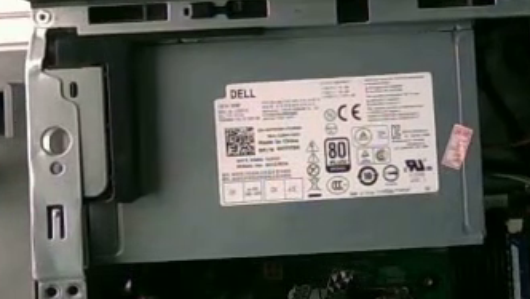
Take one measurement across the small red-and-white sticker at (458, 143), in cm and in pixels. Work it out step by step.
Real size ≈ 1.6 cm
Endpoints: (451, 169), (464, 126)
Size in pixels = √((464 - 451)² + (169 - 126)²) = 45 px
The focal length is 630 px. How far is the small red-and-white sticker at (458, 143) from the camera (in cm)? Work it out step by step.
Distance = focal length × real size / size in pixels = 630 × 1.6 / 45 = 22.4 cm
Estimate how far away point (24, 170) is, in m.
0.369
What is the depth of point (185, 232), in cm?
21.9
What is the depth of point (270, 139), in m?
0.220
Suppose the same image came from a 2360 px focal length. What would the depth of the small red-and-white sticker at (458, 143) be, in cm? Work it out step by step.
Distance = focal length × real size / size in pixels = 2360 × 1.6 / 45 = 83.9 cm
